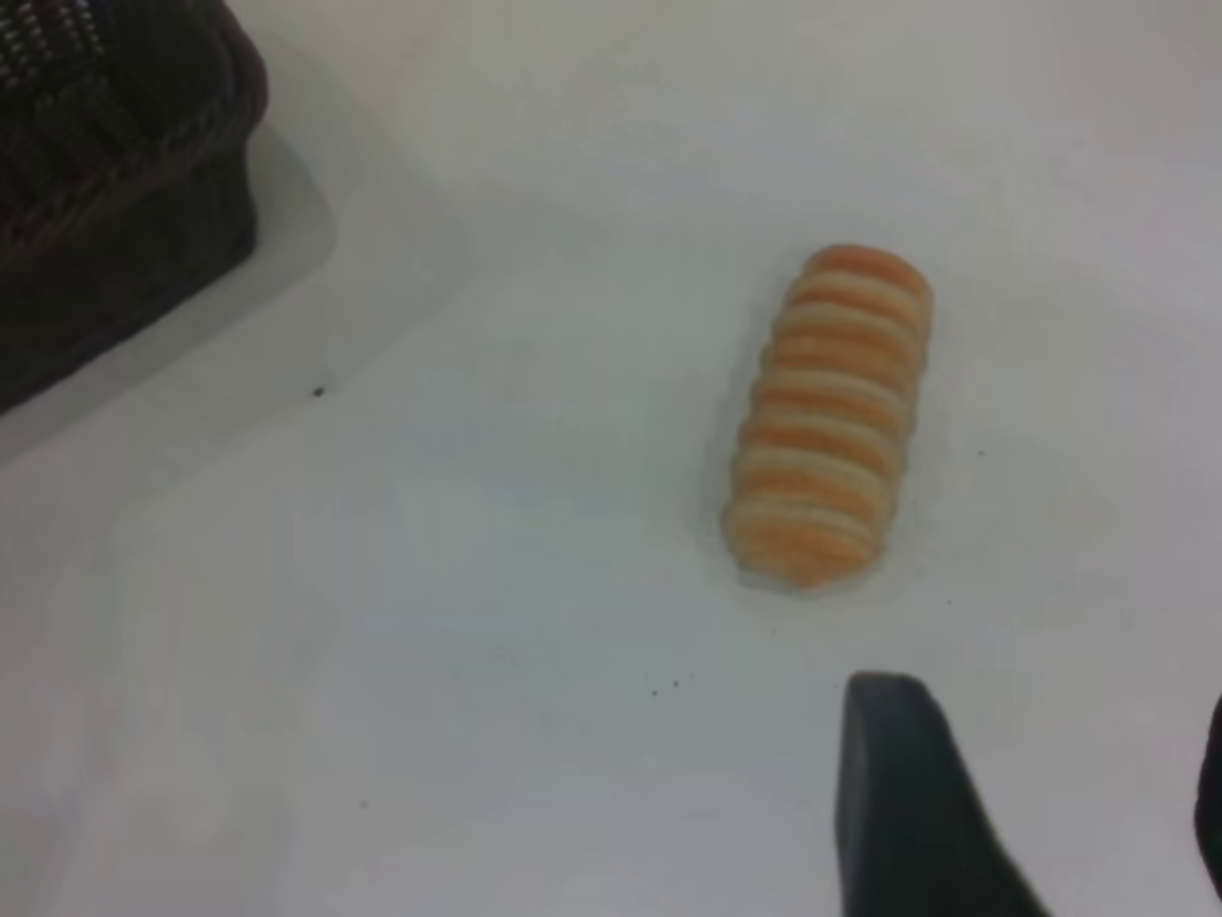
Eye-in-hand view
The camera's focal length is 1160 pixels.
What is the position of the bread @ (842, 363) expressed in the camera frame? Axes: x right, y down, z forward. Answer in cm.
(9.3, -4.0, 44.8)
